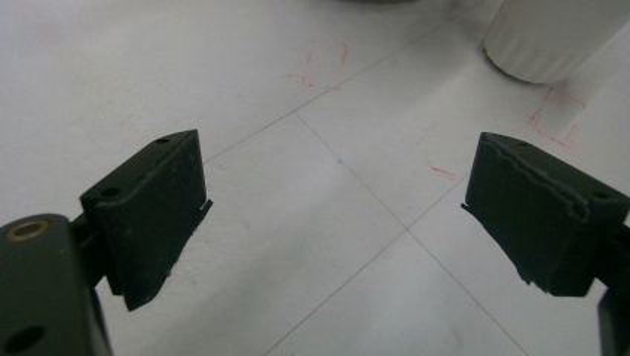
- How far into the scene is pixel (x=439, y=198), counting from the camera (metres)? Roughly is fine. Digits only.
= 0.17
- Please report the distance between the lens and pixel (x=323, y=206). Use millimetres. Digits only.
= 160
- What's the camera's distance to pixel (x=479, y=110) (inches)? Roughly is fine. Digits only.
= 8
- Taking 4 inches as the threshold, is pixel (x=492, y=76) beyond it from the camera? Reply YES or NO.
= YES
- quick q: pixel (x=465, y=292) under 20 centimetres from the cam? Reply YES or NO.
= YES
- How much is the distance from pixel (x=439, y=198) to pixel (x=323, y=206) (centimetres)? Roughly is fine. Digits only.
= 6
